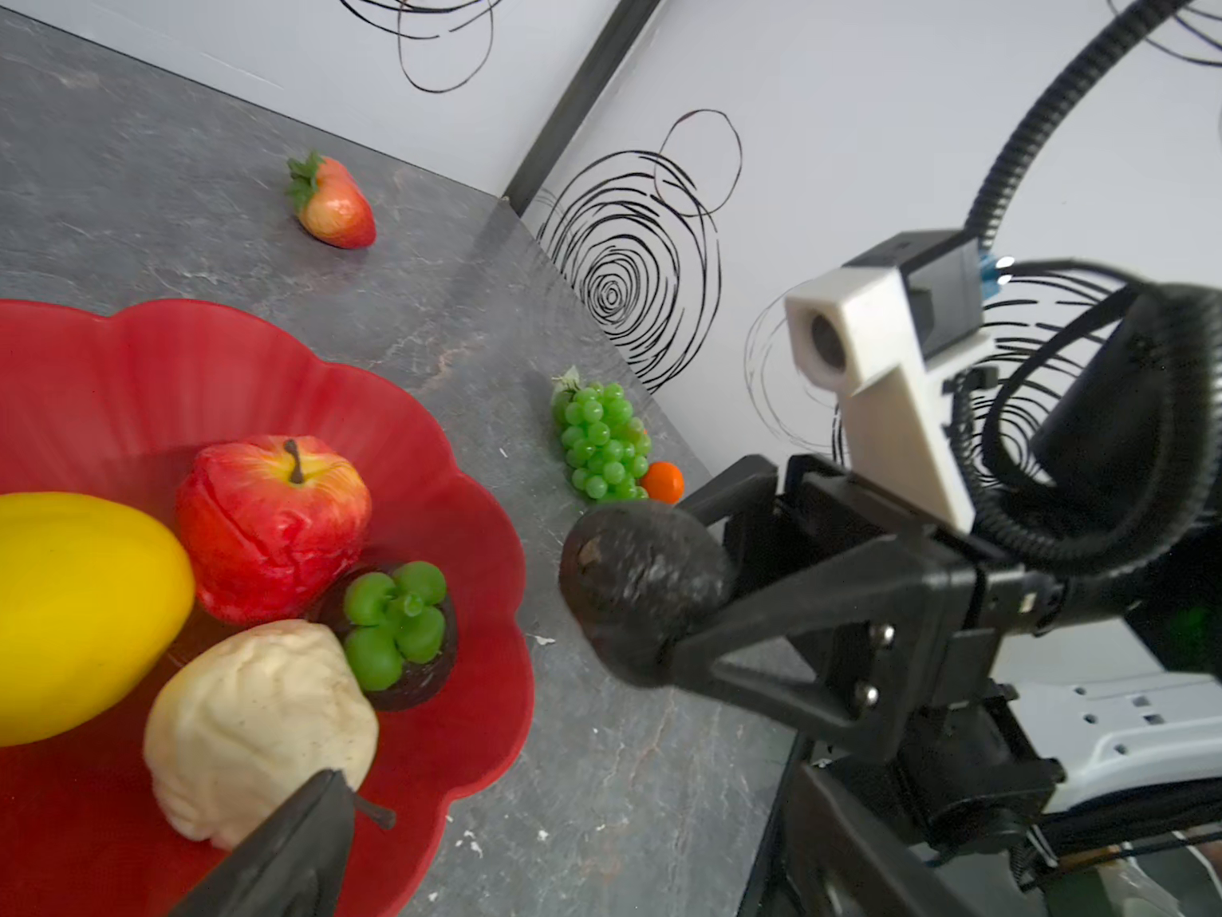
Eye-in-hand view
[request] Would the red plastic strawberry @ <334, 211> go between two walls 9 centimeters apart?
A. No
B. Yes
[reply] B.
